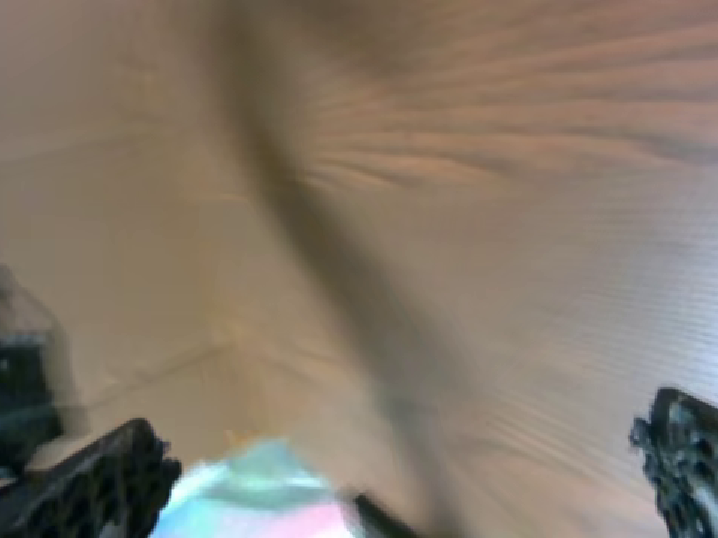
- Give the range difference of the point at 12,217 relative to the point at 465,260. Give it in centimeters. Leave out the unit.
= 40
- Quick one: the point at 296,230 nearer the lens than the point at 199,326?
= yep
- Camera distance of the point at 103,308? Give it in centimeters. Leave out the unit.
= 76
- How far is the point at 267,60 from me, looking through this camera? Give it in centimeters. Leave out the unit.
= 41
- Give me the depth of the point at 519,383. Give it in centimeters. Leave out the unit.
= 29
- how far the point at 465,260 from the point at 12,217
Give it in centimeters. Leave out the unit.
= 68
